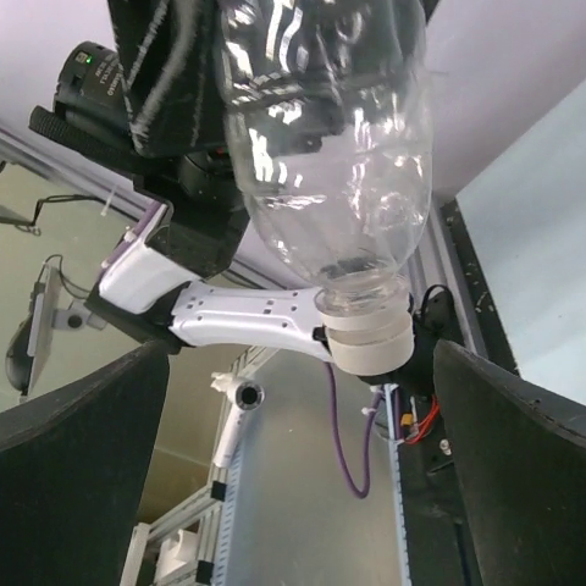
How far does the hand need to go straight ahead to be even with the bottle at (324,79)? roughly 0.037 m
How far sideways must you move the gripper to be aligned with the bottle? right 0.007 m
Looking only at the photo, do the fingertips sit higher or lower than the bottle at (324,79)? lower
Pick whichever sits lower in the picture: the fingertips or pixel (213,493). pixel (213,493)
